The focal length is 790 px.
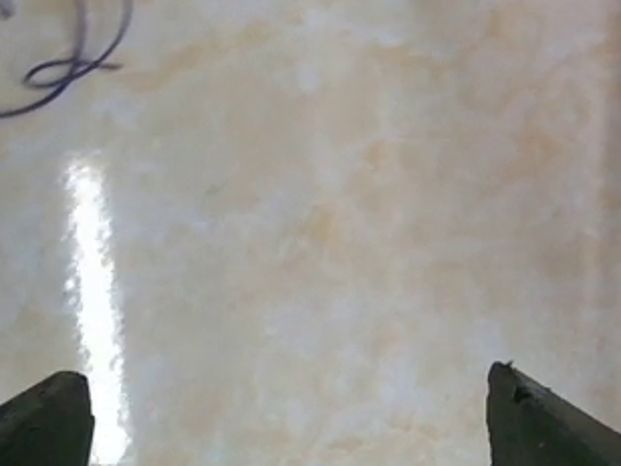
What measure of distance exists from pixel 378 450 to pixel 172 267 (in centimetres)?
15.7

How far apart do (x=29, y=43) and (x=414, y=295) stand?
22.7 cm

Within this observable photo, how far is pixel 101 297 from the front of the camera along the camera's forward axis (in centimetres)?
30.7

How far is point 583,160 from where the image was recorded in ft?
1.651

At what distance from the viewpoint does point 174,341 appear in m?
0.328

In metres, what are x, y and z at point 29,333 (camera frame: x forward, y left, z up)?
(0.289, 0.105, -0.038)

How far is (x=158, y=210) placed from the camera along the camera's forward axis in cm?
32.1

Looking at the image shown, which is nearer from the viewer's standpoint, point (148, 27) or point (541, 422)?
point (541, 422)

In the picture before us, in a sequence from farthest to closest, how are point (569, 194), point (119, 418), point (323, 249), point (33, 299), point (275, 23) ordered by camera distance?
point (569, 194)
point (323, 249)
point (275, 23)
point (119, 418)
point (33, 299)

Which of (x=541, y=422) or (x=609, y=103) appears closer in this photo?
(x=541, y=422)

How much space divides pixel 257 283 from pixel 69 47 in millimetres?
127

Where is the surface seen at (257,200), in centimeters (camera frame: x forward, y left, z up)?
(35.1, 2.4, 1.4)

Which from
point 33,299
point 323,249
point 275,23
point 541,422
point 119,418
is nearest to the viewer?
point 541,422

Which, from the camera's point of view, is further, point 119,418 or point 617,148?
point 617,148

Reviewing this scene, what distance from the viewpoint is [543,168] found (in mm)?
478

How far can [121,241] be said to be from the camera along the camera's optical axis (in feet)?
1.022

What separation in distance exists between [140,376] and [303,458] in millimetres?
100

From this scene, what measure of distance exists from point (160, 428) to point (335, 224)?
0.127 metres

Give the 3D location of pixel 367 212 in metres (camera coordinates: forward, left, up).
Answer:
(0.392, -0.028, 0.009)

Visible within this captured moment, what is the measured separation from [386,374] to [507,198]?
0.423ft

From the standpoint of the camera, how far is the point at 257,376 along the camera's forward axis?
0.355 m

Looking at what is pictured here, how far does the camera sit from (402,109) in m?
0.403

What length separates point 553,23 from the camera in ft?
1.565
